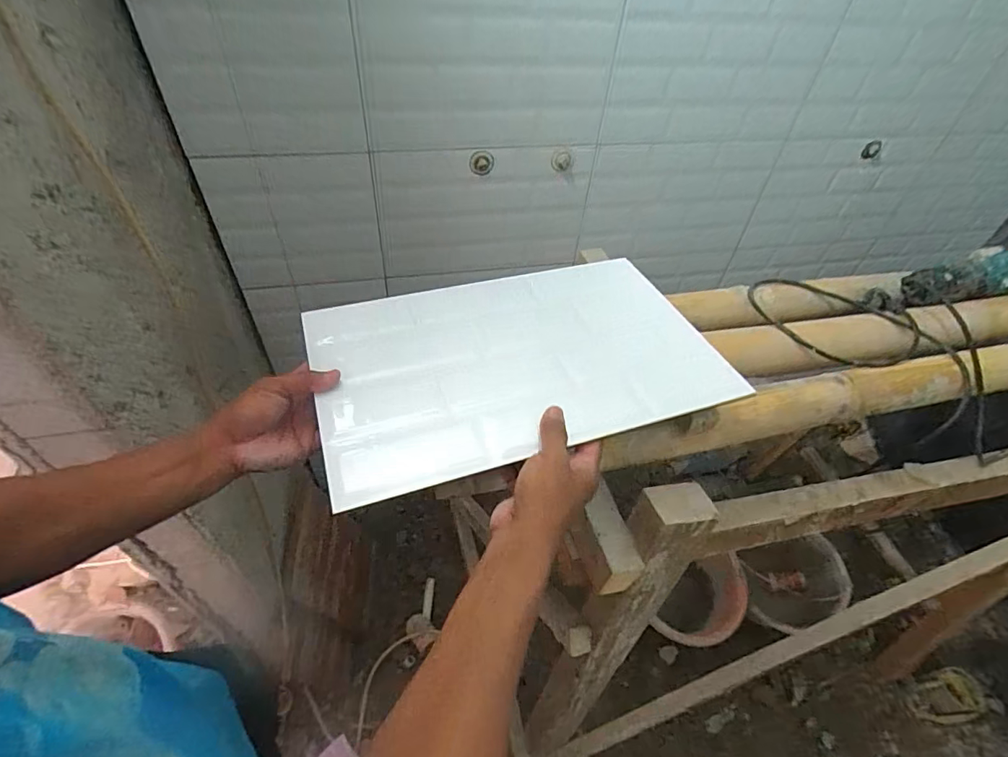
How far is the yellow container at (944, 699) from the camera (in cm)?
118.4
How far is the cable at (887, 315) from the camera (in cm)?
71.4
